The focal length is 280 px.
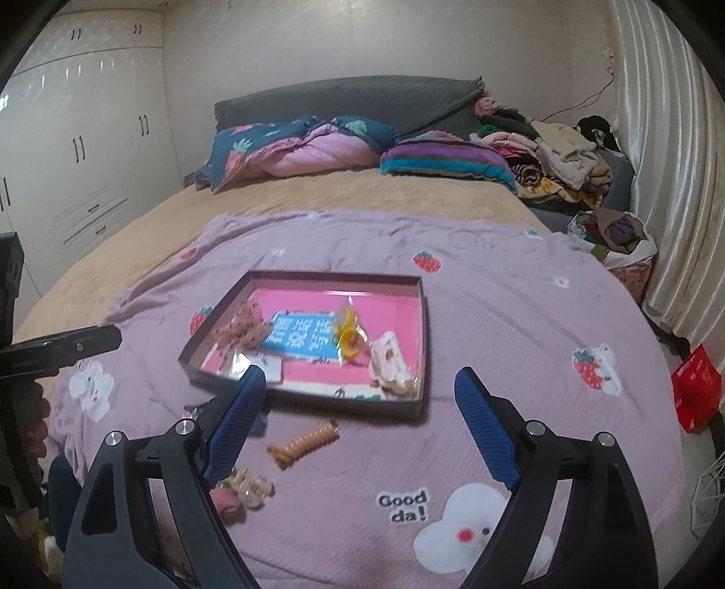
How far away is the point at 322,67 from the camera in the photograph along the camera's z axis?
164.3cm

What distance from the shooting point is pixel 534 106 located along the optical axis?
1445 mm

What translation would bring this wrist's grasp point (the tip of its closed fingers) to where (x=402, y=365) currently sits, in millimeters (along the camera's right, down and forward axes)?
(45, 38, 170)

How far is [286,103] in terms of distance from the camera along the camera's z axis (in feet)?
5.649

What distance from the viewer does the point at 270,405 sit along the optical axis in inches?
11.50

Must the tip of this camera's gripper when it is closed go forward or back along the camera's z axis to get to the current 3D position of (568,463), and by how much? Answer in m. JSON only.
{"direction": "back", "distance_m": 0.075}

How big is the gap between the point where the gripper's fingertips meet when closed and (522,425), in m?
0.077

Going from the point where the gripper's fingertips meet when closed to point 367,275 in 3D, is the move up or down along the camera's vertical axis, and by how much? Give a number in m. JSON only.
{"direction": "up", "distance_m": 0.073}

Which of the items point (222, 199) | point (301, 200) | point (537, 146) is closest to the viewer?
point (301, 200)

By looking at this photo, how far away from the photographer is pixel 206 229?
73.4cm

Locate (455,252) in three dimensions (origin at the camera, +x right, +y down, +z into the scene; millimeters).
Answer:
(196, -94, 545)

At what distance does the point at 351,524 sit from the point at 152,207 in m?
2.939

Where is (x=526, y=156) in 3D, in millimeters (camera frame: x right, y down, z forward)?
(967, -821, 1250)

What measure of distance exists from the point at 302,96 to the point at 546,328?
2.205 meters

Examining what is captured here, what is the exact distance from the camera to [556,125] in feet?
4.200

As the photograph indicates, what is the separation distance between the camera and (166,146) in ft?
6.578

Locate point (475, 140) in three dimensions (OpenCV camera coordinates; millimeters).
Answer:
(804, -1104, 1602)

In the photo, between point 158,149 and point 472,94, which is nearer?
point 472,94

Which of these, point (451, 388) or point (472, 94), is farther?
point (472, 94)

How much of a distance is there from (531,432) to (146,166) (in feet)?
9.916

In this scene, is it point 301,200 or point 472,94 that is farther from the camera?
point 472,94

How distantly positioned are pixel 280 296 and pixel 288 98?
203.1cm

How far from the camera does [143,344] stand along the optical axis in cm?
37.2

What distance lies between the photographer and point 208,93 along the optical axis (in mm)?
1767

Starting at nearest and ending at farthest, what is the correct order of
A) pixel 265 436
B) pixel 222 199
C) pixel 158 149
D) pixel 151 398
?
pixel 265 436, pixel 151 398, pixel 222 199, pixel 158 149

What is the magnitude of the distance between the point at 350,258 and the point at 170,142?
287.4cm

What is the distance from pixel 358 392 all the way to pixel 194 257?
1.736ft
